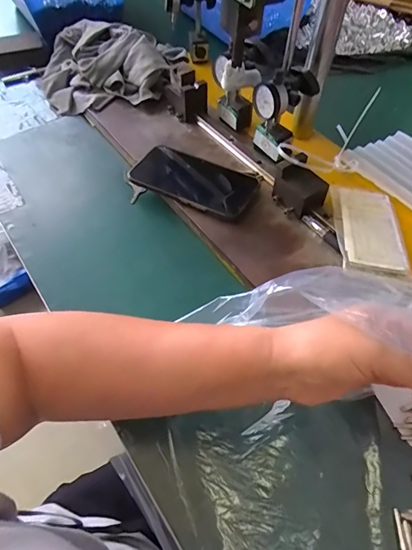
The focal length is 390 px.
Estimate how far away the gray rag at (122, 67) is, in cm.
63.8
